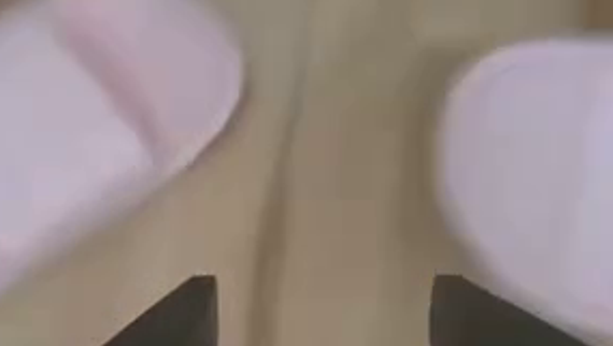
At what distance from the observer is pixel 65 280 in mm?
317

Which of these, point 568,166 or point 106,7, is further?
point 106,7

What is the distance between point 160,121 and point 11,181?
0.215 feet

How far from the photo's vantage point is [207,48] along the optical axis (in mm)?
296

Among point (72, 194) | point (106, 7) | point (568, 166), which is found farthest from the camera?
point (106, 7)

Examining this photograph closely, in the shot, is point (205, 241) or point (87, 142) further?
point (205, 241)

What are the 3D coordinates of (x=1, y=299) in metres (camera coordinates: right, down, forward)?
(-0.143, 0.059, 0.317)

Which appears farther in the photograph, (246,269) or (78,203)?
(246,269)

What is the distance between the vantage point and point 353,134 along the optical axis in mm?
314

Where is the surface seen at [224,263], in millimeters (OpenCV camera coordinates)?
(-38, 41, 317)

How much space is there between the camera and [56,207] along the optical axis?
264mm

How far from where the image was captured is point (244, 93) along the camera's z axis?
0.314 m

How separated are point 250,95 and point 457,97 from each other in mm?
103

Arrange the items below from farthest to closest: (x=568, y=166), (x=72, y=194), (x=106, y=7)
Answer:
(x=106, y=7)
(x=72, y=194)
(x=568, y=166)

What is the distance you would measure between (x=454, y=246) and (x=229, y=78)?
124mm

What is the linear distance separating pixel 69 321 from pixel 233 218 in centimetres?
9.1

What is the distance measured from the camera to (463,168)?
0.247m

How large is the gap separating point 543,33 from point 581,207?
0.334 feet

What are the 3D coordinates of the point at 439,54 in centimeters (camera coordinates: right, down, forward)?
(5.8, -5.2, 31.2)

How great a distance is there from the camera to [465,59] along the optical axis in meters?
0.312

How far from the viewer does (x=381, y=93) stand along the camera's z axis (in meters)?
0.313

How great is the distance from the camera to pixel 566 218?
24.1 cm
